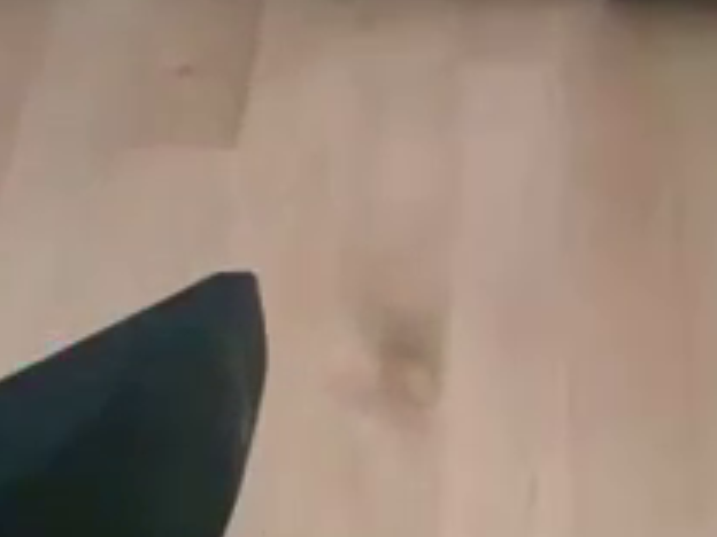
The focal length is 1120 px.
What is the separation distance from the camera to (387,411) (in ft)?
1.42

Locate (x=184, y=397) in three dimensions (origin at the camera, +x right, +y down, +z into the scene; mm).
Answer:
(-13, 10, 90)

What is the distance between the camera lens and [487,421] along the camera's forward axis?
42.7cm

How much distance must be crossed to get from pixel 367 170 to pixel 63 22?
6.47 inches

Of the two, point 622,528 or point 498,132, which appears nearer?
point 622,528

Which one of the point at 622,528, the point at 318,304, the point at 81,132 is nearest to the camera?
the point at 622,528

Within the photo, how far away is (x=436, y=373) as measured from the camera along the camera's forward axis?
438 millimetres

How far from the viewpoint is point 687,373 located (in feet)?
1.40

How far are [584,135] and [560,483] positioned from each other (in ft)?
0.50

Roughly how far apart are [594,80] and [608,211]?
68mm

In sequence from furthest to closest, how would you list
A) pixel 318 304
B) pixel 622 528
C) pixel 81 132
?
1. pixel 81 132
2. pixel 318 304
3. pixel 622 528

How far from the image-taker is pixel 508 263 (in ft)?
1.49

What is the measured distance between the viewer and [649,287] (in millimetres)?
444

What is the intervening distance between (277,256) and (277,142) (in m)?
0.06

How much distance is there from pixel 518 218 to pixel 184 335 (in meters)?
0.38

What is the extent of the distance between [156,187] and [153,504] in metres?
0.41

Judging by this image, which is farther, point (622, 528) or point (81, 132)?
point (81, 132)

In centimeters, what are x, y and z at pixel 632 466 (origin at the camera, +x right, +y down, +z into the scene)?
(10.3, 7.4, 41.3)

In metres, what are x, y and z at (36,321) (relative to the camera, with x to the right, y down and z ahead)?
(-0.123, 0.019, 0.465)

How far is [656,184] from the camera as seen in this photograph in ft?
1.52

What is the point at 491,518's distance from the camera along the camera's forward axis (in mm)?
411

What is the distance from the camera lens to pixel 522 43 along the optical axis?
0.50 m
